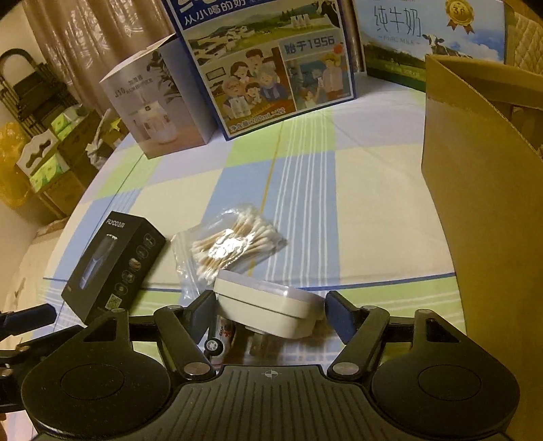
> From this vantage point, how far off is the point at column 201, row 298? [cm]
around 12.2 cm
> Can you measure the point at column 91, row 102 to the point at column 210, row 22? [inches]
around 66.0 in
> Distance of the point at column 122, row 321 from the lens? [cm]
around 7.5 cm
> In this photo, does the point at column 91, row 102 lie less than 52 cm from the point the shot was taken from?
no
